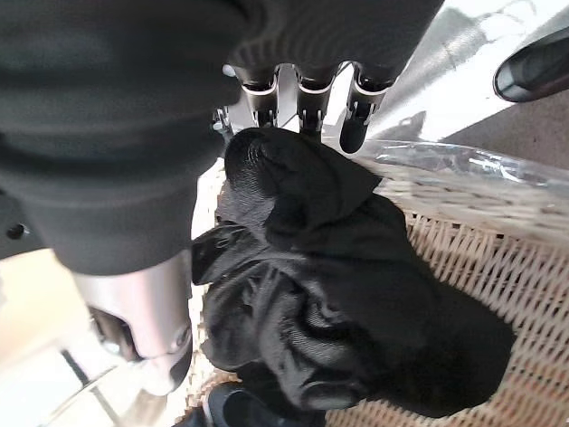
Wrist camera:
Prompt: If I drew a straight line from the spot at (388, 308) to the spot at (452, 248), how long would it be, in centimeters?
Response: 15.3 cm

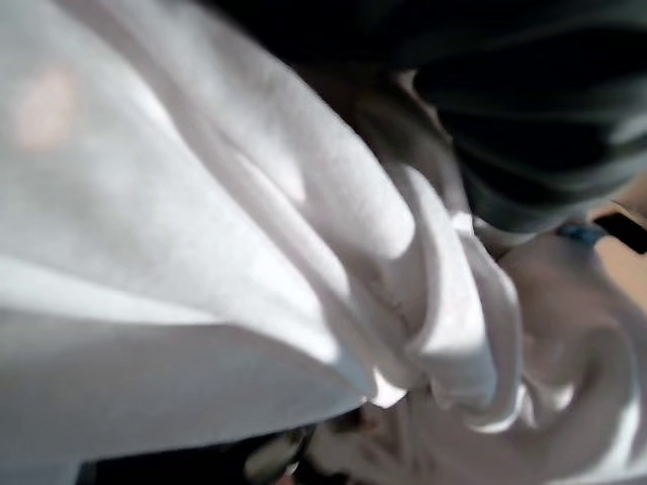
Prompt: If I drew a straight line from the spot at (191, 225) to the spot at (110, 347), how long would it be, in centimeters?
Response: 4.2 cm

